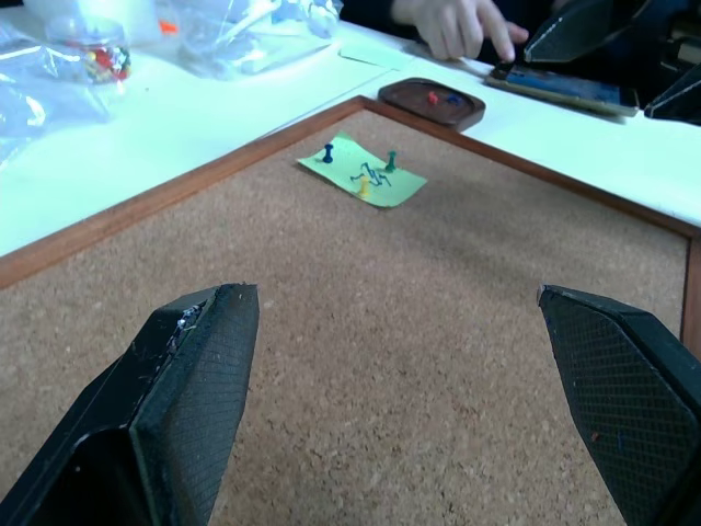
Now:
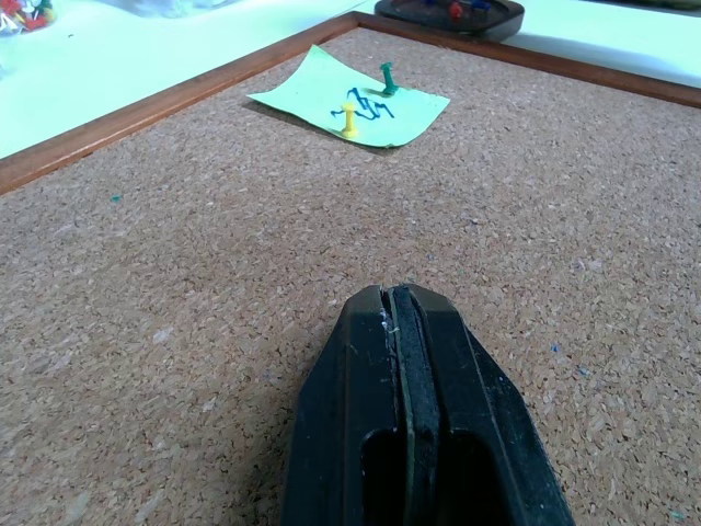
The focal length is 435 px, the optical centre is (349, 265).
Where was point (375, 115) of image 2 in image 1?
[378, 183]
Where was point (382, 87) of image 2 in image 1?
[385, 165]
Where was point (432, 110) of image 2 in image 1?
[416, 184]
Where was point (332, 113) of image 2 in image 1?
[351, 178]
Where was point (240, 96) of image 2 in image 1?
[288, 159]
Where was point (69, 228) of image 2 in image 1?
[199, 241]
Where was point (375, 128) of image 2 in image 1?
[378, 192]
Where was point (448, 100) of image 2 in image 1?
[426, 179]
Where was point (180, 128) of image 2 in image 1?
[251, 179]
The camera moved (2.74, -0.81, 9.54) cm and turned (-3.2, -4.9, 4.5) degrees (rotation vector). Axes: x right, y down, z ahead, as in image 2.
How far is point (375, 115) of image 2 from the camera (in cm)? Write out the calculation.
Match in image 1: (378, 183)
Lens distortion: small
Corrected for the turn = (378, 183) rotated by (3.2, 4.9, -4.5) degrees = (409, 153)
Disparity in y = 153 − 115 = 38 px
Pixels from centre = 153 − 265 = -112 px
Depth = (focal length × move down − pixels from centre × move ahead) / disparity = (435 × (-0.81) − (-112) × 9.54) / 38 = (-352.35 − (-1068.48)) / 38 = 716.13 / 38 = 18.8 cm
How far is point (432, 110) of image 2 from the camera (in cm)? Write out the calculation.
Match in image 1: (416, 184)
Lens distortion: small
Corrected for the turn = (416, 184) rotated by (3.2, 4.9, -4.5) degrees = (448, 150)
Disparity in y = 150 − 110 = 40 px
Pixels from centre = 150 − 265 = -115 px
Depth = (focal length × move down − pixels from centre × move ahead) / disparity = (435 × (-0.81) − (-115) × 9.54) / 40 = (-352.35 − (-1097.1)) / 40 = 744.75 / 40 = 18.6 cm
